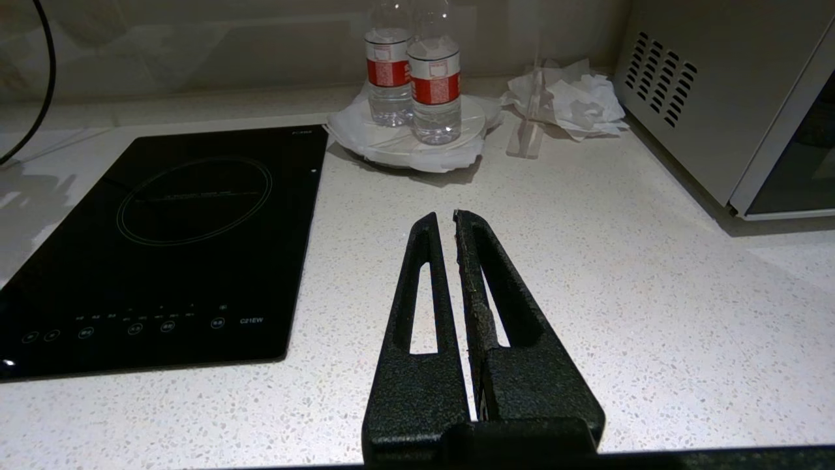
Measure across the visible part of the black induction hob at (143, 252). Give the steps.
Actual span ≈ 30.7 cm
Edge pixels: (27, 262), (307, 240)
Span in pixels = √((307 − 27)² + (262 − 240)²) = 281 px
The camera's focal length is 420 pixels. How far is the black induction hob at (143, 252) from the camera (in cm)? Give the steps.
Distance = focal length × actual span ÷ span in pixels = 420 × 30.7 ÷ 281 = 45.9 cm
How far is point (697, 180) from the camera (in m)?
0.497
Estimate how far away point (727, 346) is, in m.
0.355
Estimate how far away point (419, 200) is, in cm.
51.9
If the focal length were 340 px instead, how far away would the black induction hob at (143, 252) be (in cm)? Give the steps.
Distance = focal length × actual span ÷ span in pixels = 340 × 30.7 ÷ 281 = 37.1 cm
